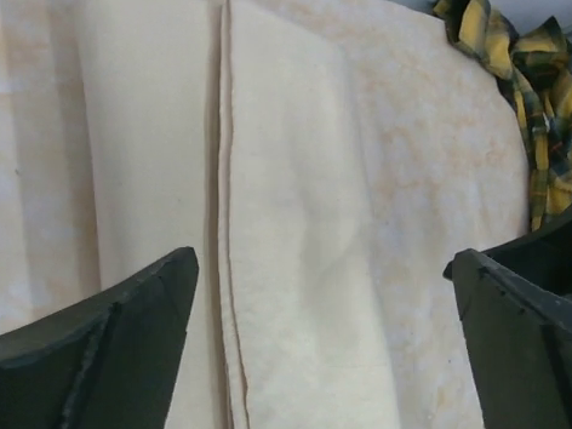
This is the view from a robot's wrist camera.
What's the z-distance of the spot at (33, 244) from the camera?
a) 10.6 inches
b) 7.4 inches
Answer: a
For this image, determine the depth of the spot at (478, 22).
a) 22.8 inches
b) 15.5 inches
Answer: a
So how far away from us is the spot at (313, 142) in this picture?
a) 12.5 inches
b) 7.4 inches
c) 21.2 inches
d) 4.3 inches
Answer: a
Let me check the distance from the spot at (74, 279) to the spot at (313, 142).
a) 6.6 inches
b) 13.3 inches
c) 1.6 inches
d) 3.2 inches
Answer: a
dist the spot at (33, 244) to the spot at (478, 22)?
a) 36.5 inches
b) 60.6 inches
c) 22.0 inches
Answer: c
